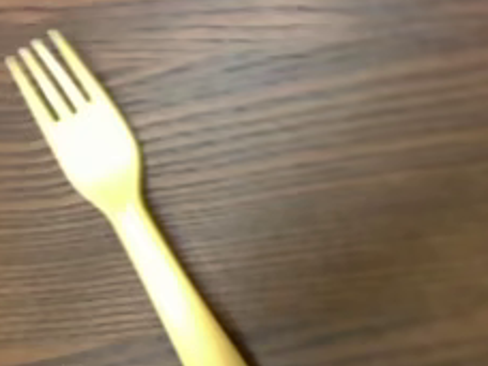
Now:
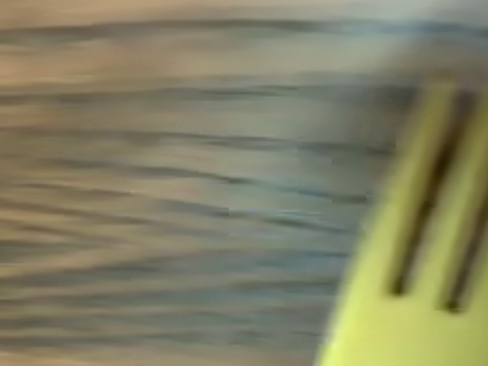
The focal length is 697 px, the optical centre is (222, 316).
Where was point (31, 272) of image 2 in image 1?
[134, 80]
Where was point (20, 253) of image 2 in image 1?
[128, 72]
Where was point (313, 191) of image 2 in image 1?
[252, 26]
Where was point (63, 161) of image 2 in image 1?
[147, 28]
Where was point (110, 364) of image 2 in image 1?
[173, 115]
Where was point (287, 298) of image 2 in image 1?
[246, 71]
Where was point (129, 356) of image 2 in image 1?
[182, 109]
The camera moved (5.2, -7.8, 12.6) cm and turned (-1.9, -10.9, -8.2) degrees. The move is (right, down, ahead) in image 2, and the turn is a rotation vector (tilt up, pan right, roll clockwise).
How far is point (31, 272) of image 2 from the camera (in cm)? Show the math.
In image 1: (134, 80)
Lens distortion: small
Without the rotation = (134, 80) rotated by (1.9, 10.9, 8.2) degrees = (303, 54)
Parallax in x = 303 - 31 = 272 px
Pixels from centre = 303 - 222 = 81 px
Depth = (focal length · move right - pixels from centre · move ahead) / parallax = (697 · 5.2 - 81 · 12.6) / 272 = (3624.4 - 1020.6) / 272 = 2603.8 / 272 = 9.6 cm
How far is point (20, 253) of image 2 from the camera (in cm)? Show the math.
In image 1: (128, 72)
Lens distortion: small
Without the rotation = (128, 72) rotated by (1.9, 10.9, 8.2) degrees = (298, 45)
Parallax in x = 298 - 20 = 278 px
Pixels from centre = 298 - 222 = 76 px
Depth = (focal length · move right - pixels from centre · move ahead) / parallax = (697 · 5.2 - 76 · 12.6) / 278 = (3624.4 - 957.6) / 278 = 2666.8 / 278 = 9.6 cm
